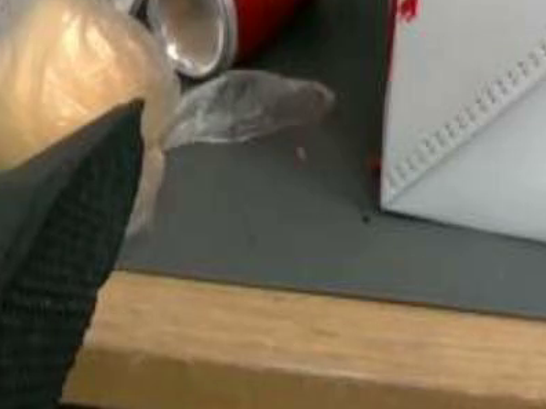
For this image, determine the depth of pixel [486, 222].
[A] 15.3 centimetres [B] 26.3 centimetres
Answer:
B
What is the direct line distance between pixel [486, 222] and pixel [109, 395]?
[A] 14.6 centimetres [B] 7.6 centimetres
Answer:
A
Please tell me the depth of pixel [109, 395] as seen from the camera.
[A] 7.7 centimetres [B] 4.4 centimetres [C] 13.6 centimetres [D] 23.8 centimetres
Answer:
D
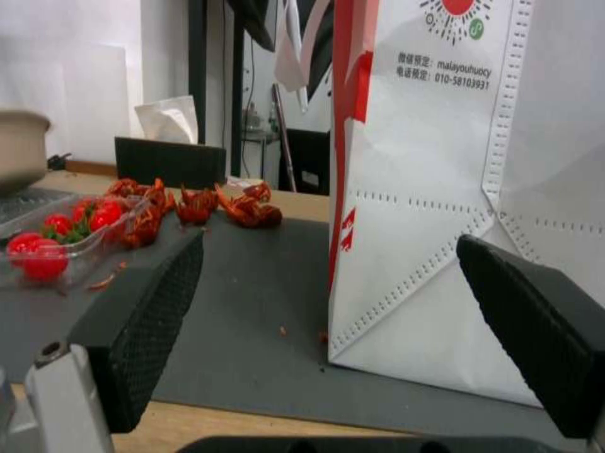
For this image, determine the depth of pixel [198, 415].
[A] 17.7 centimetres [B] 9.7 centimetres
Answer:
A
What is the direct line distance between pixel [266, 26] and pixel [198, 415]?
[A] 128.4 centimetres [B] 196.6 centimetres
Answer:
A
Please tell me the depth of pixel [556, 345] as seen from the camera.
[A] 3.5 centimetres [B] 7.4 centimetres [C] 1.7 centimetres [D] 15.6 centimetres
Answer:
B
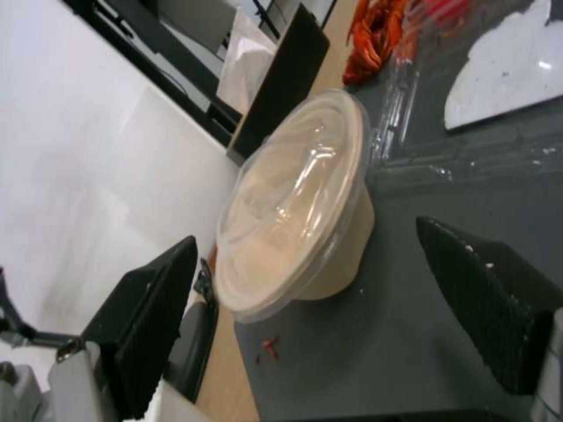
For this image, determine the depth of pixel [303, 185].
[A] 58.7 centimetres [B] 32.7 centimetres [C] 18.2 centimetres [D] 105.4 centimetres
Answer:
C
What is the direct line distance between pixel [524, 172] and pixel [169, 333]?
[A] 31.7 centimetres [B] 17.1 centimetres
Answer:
B
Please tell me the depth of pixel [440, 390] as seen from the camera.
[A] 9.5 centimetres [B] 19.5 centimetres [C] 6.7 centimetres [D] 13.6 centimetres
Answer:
D
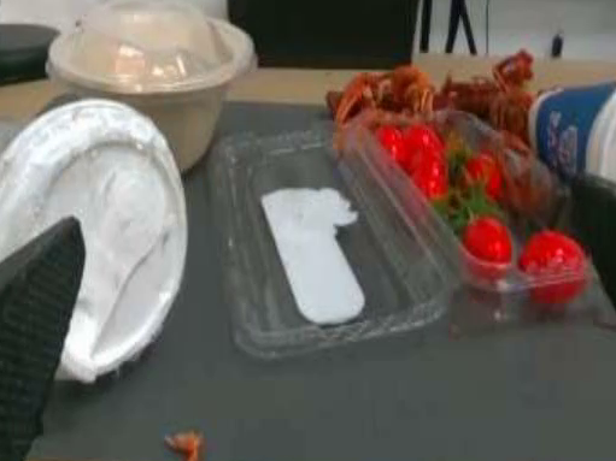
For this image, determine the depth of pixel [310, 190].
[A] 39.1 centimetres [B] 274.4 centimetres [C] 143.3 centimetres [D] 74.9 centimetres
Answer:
A
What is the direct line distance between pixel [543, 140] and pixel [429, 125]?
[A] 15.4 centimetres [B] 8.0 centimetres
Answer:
B
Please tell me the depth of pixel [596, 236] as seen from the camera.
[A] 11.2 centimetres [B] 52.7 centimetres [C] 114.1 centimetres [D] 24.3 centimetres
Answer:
A
